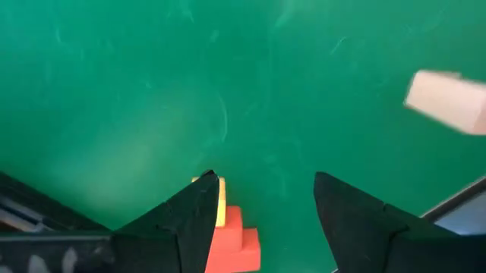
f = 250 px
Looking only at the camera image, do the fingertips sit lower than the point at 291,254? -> No
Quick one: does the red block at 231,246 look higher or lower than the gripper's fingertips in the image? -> Lower
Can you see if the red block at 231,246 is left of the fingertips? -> Yes
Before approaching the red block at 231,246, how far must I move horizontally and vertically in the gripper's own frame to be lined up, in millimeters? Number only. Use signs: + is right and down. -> [-26, 159]
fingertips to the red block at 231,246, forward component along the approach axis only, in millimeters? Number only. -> 128
